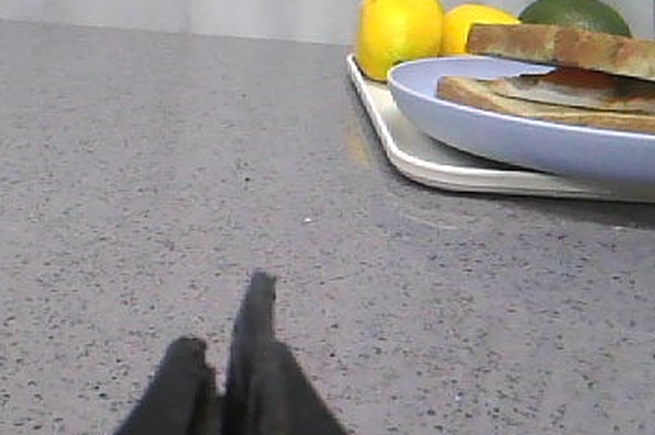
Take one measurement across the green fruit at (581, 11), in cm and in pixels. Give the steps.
True size ≈ 6.4 cm
Opposite edges: (528, 5), (622, 17)
Size in pixels = √((622 - 528)² + (17 - 5)²) = 95 px
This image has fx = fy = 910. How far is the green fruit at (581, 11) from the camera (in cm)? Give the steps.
Distance = focal length × true size / size in pixels = 910 × 6.4 / 95 = 61.3 cm
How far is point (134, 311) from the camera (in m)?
0.33
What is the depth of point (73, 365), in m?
0.29
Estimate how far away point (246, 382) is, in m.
0.11
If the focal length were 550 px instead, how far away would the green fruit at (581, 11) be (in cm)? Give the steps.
Distance = focal length × true size / size in pixels = 550 × 6.4 / 95 = 37.1 cm
